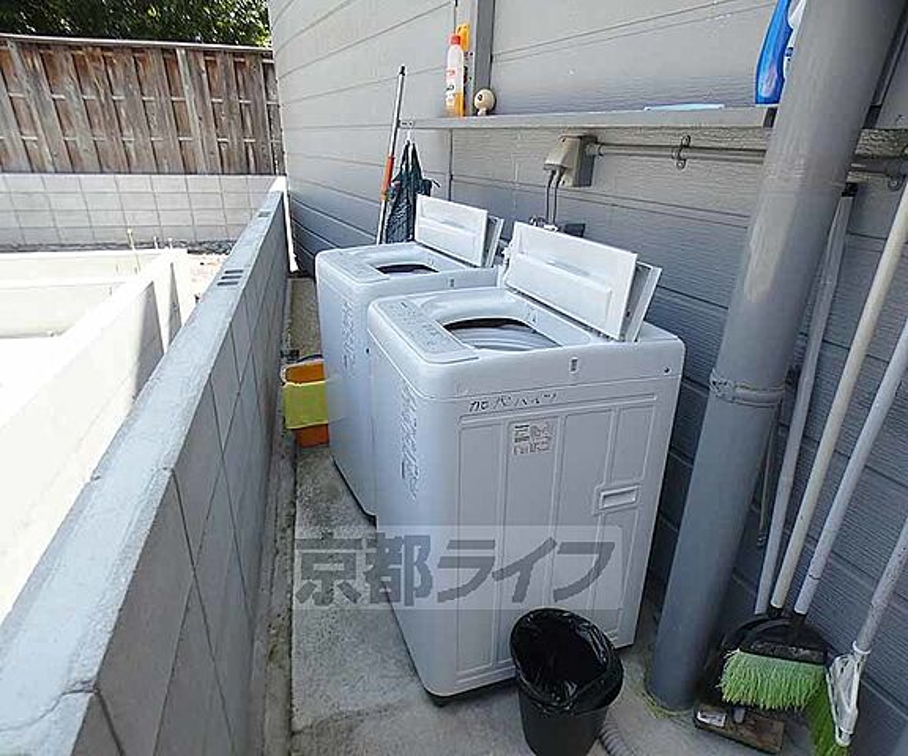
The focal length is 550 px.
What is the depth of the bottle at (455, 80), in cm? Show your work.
Edge pixels: (455, 32), (454, 117)
True size: about 29.8 cm
Size in pixels = sqrt((455 - 454)^2 + (117 - 32)^2) = 85 px
Depth = focal length * true size / size in pixels = 550 * 29.8 / 85 = 192.8 cm
